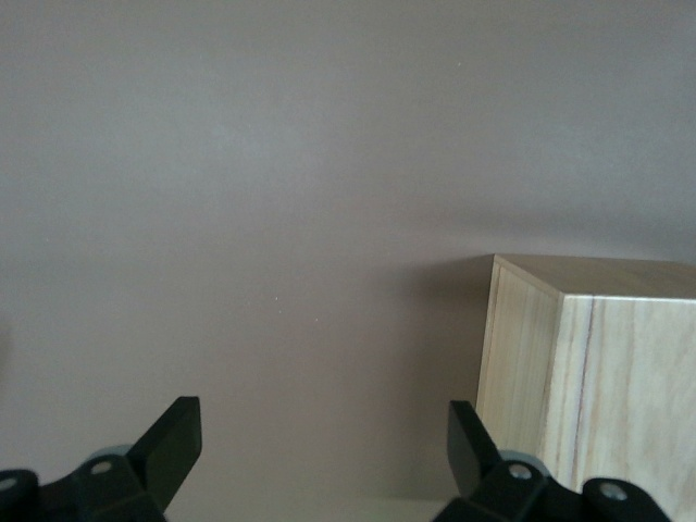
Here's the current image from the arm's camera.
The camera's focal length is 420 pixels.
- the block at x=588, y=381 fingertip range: 345 millimetres
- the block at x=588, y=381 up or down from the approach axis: down
